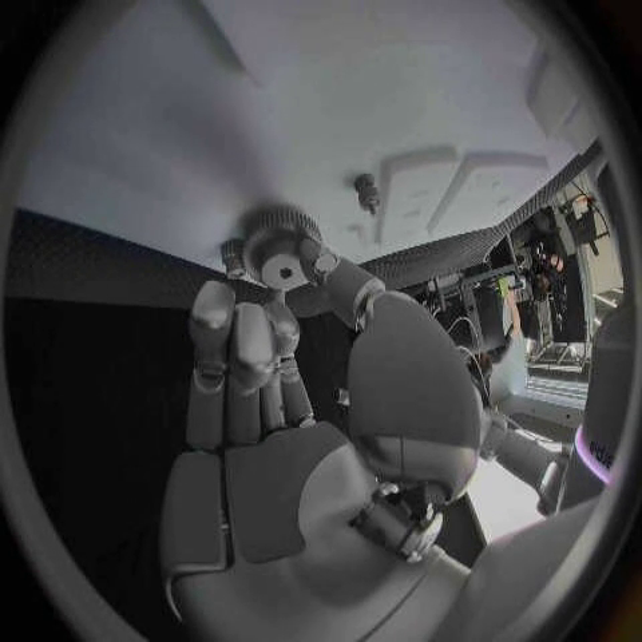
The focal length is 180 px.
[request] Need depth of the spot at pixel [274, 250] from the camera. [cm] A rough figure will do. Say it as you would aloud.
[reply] twelve centimetres
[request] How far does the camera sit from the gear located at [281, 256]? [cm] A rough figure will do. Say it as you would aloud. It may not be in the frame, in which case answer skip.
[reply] twelve centimetres
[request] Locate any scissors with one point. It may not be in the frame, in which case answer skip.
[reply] skip
